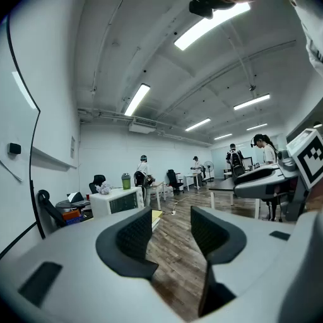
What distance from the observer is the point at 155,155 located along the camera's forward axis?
4.307 meters

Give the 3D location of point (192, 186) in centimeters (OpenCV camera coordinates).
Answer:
(168.8, 140.8, 491.6)

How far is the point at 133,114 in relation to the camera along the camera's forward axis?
306.7 cm

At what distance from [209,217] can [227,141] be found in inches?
274.79

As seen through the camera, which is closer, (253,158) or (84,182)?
(84,182)

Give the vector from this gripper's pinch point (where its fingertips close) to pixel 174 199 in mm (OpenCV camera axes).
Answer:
(450, 1386, 3296)

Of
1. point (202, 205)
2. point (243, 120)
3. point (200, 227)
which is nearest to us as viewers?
point (200, 227)

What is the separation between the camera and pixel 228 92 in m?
2.413

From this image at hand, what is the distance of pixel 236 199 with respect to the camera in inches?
87.11

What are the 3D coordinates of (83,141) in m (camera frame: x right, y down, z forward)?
(-2.692, -0.670, 2.794)

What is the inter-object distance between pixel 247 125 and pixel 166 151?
533.1 centimetres

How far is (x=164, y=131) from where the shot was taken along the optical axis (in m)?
4.190

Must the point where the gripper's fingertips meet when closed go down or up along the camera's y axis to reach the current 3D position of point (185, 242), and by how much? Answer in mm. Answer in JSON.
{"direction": "down", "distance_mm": 1194}

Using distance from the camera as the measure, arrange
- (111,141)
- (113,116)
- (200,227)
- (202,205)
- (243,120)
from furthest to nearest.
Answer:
1. (243,120)
2. (111,141)
3. (113,116)
4. (202,205)
5. (200,227)

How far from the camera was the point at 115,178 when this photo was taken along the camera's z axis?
128.55 inches

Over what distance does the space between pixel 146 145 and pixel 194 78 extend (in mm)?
3026

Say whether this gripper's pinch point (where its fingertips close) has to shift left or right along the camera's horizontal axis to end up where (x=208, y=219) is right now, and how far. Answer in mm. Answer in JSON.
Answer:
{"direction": "right", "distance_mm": 18}

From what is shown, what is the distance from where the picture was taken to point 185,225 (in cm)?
163.5

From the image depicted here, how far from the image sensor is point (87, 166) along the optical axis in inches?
110.24

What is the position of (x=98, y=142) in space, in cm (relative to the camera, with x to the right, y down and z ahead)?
(-224.5, -67.6, 308.4)

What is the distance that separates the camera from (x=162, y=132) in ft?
13.424

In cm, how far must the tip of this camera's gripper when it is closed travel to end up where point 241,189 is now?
13.4

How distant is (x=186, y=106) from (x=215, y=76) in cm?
167.9

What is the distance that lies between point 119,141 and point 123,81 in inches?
86.45

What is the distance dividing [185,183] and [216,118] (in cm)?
386.4

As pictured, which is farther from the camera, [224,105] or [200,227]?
[224,105]

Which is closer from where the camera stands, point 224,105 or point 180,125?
point 224,105
